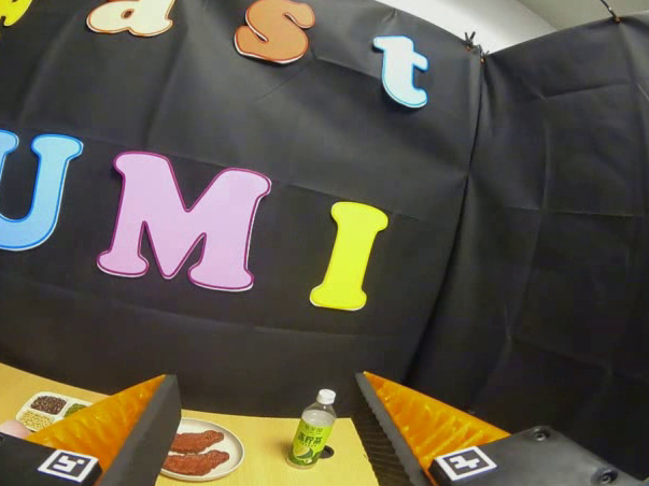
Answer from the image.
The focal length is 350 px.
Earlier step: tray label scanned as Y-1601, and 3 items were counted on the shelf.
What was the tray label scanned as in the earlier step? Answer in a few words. Y-1601
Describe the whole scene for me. Two gripper jaws with orange inner parts reach over a light-coloured table holding a plate of reddish-brown, meat-like pieces, a bottle with a green label and part of a divided tray. Behind the table hangs a black backdrop decorated with large colourful letters.
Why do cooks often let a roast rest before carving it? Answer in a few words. To keep the juices in
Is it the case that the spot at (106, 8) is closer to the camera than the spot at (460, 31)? yep
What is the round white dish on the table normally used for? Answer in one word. Serving
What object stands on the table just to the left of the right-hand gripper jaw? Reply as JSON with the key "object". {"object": "bottle"}
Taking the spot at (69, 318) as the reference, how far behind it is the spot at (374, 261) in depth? 26cm
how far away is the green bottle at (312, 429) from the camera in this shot 50cm
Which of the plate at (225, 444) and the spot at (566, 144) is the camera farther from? the spot at (566, 144)
